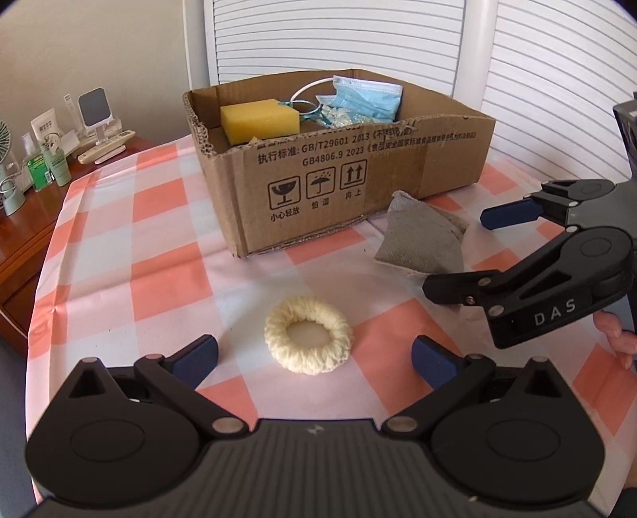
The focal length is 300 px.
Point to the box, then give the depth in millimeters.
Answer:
[358,179], 190 millimeters

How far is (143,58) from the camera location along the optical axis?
1.918ft

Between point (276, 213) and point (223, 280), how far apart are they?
0.054 meters

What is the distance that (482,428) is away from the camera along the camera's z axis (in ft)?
0.168

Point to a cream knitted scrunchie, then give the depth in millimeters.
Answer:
[309, 337], 152 millimeters

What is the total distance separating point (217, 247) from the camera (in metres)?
0.201

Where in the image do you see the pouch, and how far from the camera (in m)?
(422,243), 0.183 m

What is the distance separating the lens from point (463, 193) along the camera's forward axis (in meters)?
0.256

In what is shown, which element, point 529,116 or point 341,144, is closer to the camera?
point 341,144

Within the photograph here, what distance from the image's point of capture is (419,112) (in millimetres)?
298

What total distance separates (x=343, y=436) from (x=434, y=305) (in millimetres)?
131

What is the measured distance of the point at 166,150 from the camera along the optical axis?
1.070 feet

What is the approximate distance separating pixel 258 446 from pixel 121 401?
0.038 m

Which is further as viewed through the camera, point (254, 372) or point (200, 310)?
point (200, 310)

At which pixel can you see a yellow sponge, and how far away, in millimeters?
[259, 120], 251 millimeters

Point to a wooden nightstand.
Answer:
(24,223)

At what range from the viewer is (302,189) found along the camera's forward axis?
174 millimetres

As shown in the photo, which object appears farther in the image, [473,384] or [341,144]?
[341,144]

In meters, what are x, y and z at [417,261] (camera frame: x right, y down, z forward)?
(0.064, -0.003, 0.178)

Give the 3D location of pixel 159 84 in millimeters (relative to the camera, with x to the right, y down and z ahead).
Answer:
(-465, -542, 675)

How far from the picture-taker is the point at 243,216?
0.548ft

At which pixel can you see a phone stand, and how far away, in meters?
[96,120], 0.424 meters

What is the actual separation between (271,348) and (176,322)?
0.205 ft
